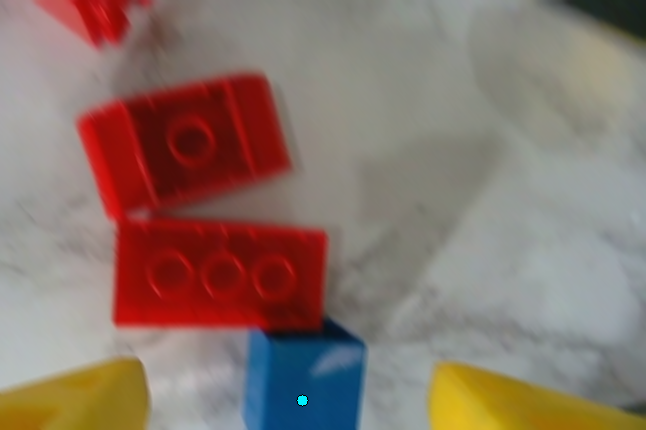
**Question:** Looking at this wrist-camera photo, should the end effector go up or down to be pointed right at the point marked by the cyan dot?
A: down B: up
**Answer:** A

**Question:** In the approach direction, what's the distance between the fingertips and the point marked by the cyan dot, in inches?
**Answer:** 1 in

